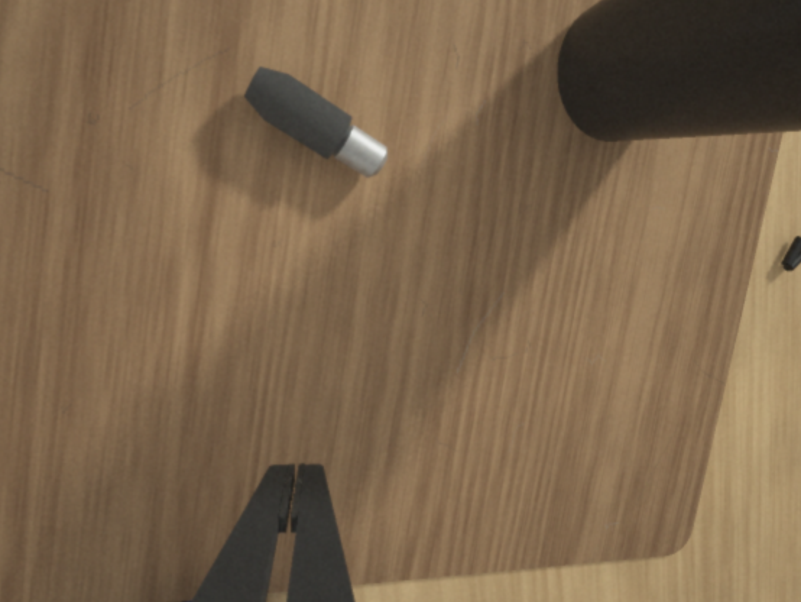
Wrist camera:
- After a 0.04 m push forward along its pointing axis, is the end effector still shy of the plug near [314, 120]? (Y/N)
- N
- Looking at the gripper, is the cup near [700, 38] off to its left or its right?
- Right, that's it.
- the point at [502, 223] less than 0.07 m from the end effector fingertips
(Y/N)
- N
